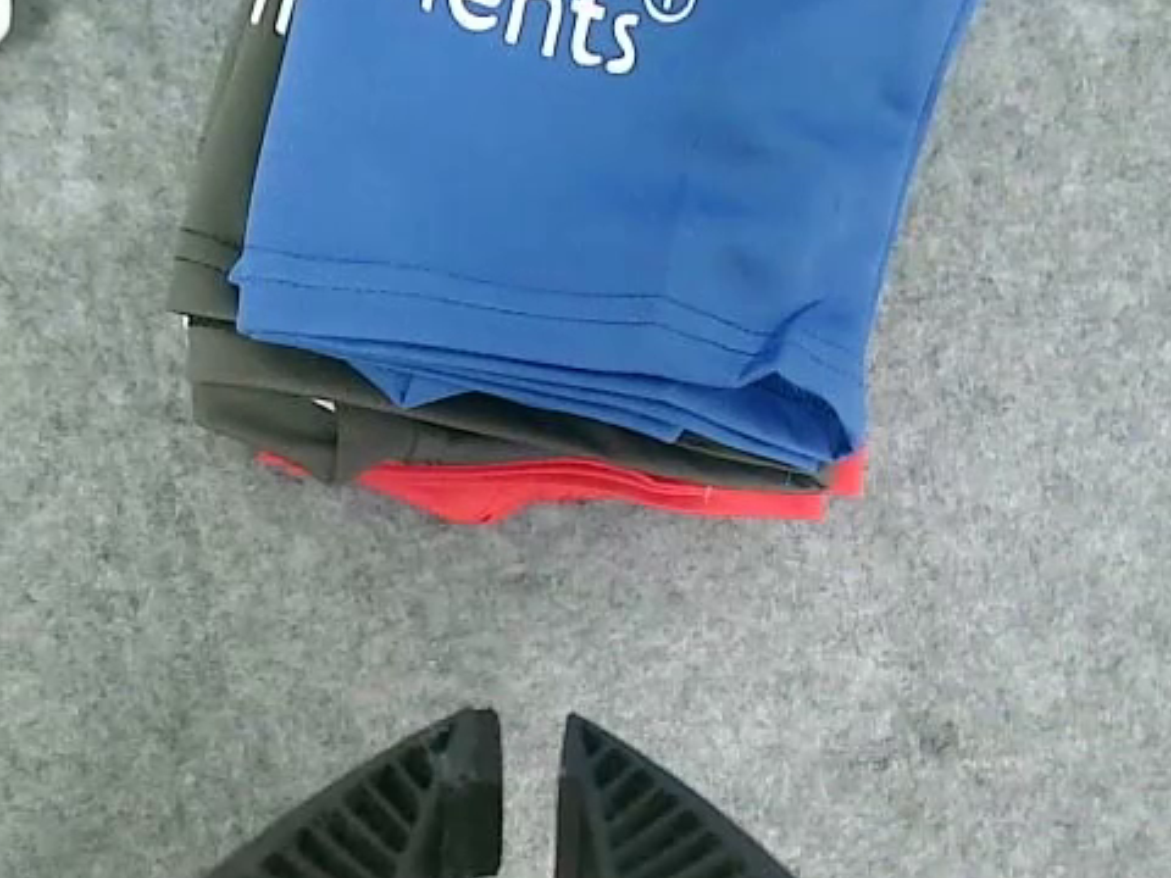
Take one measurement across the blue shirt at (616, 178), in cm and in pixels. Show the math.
Actual size ≈ 14.1 cm
Endpoints: (269, 124), (895, 223)
Apparent size = √((895 − 269)² + (223 − 124)²) = 634 px
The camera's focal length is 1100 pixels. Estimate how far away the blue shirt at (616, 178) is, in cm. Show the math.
Distance = focal length × actual size / apparent size = 1100 × 14.1 / 634 = 24.5 cm
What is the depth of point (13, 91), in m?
0.25
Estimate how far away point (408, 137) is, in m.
0.23
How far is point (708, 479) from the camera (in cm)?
26.1
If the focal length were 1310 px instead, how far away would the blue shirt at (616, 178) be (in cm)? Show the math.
Distance = focal length × actual size / apparent size = 1310 × 14.1 / 634 = 29.1 cm
